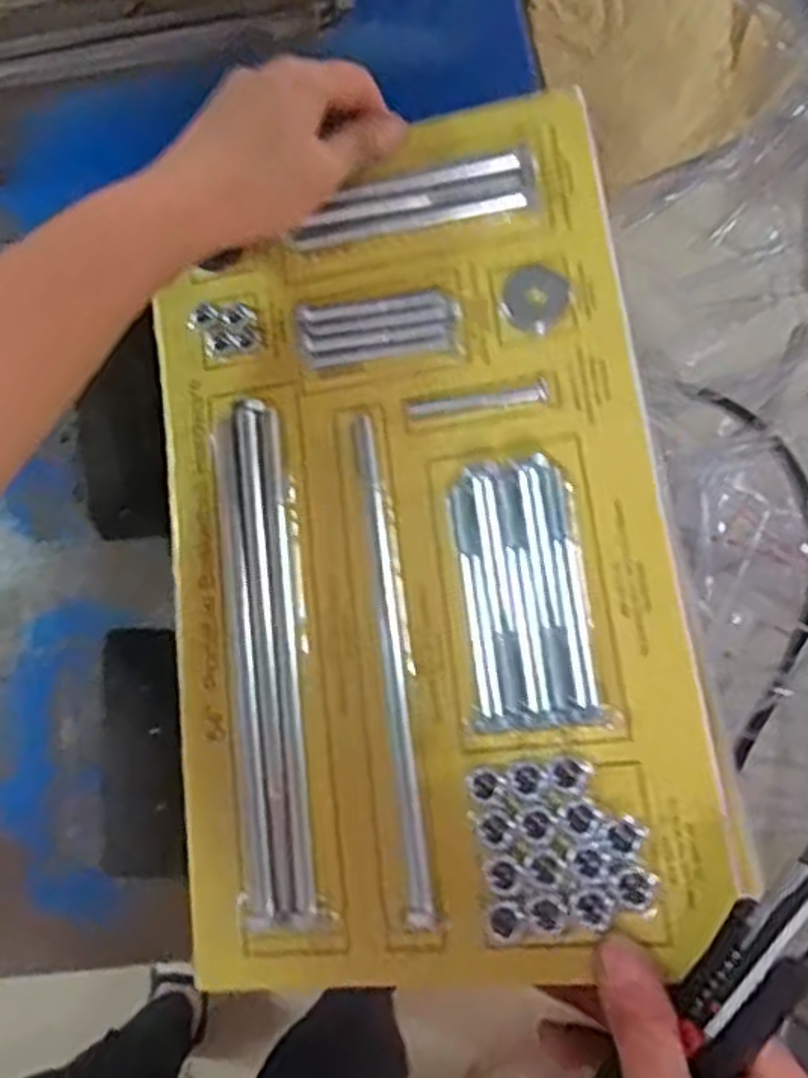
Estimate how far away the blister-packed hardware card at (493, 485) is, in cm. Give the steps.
Opposite edges: (430, 120), (476, 986)
Actual size ~ 39.7 cm
Size in pixels = sqrt((476 - 430)**2 + (986 - 120)**2) = 867 px
Focal length ~ 890 px
Distance = focal length * actual size / size in pixels = 890 * 39.7 / 867 = 40.8 cm
